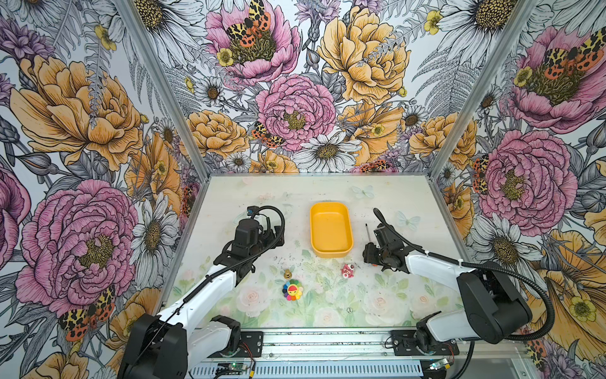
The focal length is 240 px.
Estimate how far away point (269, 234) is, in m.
0.718
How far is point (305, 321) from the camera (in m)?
0.801
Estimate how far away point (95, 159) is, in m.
0.634
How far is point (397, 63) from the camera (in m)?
0.874
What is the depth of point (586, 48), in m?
0.584
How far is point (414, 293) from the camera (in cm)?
85.9
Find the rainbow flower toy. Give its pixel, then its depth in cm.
(292, 289), 85.1 cm
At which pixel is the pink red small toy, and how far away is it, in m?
(347, 270), 0.864 m
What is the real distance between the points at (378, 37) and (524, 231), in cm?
78.8
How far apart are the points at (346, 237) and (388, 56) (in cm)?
69.9
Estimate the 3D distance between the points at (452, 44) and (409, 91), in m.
0.189
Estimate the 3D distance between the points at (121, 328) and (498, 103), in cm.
144.4
